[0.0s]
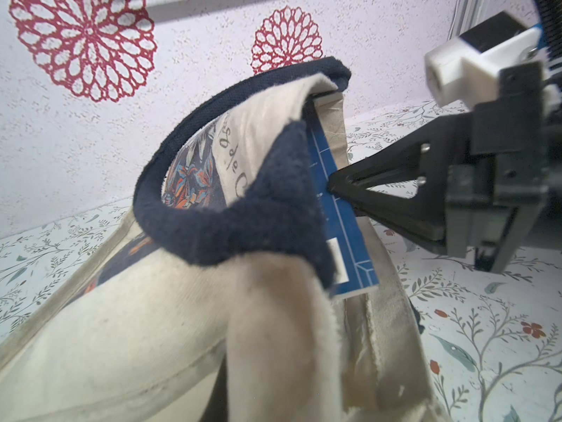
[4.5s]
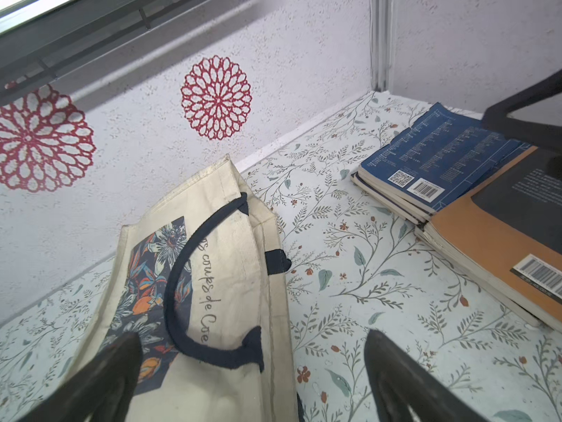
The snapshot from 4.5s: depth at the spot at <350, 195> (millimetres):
452
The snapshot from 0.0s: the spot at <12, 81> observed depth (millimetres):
356
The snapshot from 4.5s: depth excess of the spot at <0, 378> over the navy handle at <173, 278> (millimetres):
94
